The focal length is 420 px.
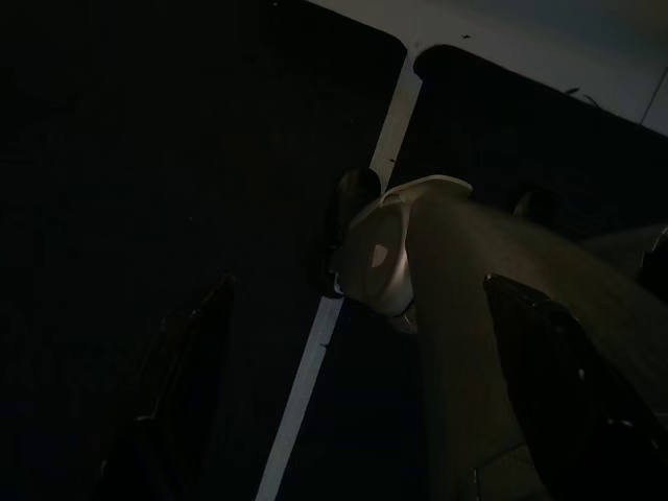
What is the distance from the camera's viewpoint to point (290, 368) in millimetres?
638

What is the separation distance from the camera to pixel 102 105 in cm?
53.0

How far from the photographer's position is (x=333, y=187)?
23.28 inches

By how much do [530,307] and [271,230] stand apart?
1.724 feet

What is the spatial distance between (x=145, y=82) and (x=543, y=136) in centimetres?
55.1

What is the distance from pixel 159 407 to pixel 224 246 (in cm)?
54.0

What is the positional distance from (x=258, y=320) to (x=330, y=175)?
9.30 inches

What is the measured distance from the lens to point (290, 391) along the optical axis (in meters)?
0.644

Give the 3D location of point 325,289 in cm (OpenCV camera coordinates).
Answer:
(-1.4, 5.6, 61.6)

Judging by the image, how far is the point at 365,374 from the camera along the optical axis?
2.145 ft

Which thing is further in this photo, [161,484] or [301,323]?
[301,323]

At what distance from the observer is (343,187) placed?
58.7 cm

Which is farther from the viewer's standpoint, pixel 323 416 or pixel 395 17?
pixel 323 416

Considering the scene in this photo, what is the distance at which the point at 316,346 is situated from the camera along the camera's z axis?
636mm

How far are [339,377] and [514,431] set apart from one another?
0.571 meters

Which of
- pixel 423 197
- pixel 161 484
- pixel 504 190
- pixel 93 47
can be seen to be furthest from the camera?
pixel 504 190

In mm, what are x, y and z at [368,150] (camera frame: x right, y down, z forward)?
(48, -142, 587)

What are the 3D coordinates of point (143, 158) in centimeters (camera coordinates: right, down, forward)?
(-25.4, -12.5, 55.1)

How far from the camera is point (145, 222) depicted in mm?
570

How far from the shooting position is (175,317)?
0.272 feet

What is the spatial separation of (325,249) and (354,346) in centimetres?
15.7

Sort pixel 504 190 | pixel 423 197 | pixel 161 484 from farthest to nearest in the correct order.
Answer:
1. pixel 504 190
2. pixel 423 197
3. pixel 161 484

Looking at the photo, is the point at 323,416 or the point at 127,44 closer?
the point at 127,44
